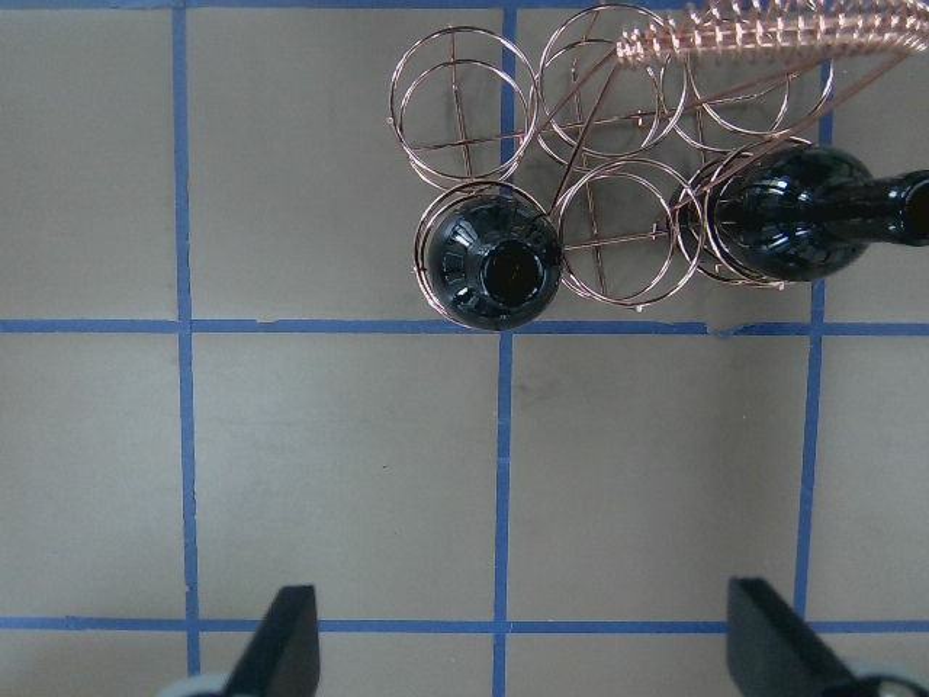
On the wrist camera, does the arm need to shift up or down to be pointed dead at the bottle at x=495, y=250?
Up
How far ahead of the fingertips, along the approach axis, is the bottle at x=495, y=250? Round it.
0.10 meters
